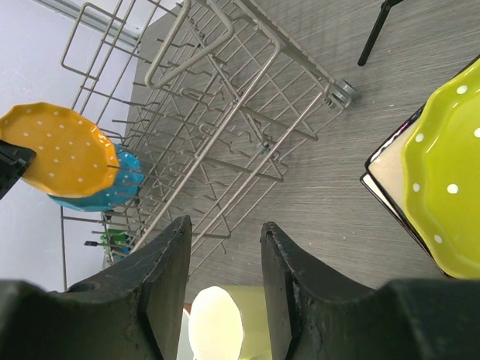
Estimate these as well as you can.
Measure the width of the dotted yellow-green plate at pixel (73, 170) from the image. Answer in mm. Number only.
187

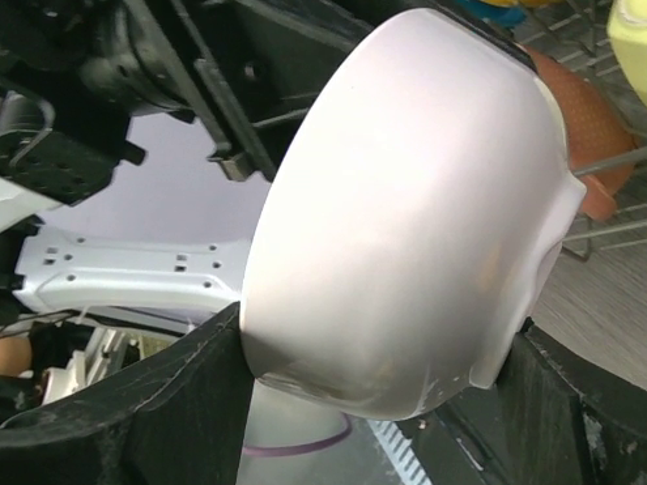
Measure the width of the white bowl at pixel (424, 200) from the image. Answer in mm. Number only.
61

